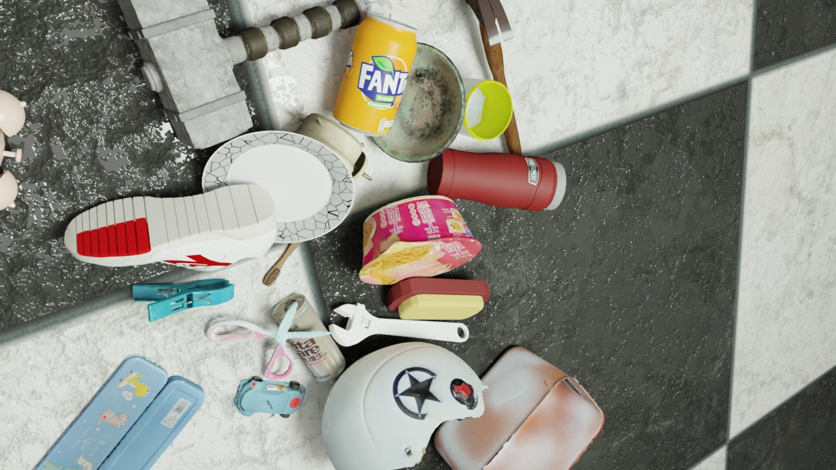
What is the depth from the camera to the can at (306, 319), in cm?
87.9
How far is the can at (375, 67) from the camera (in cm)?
77.1
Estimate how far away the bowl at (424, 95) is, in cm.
81.7
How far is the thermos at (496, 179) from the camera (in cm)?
92.6
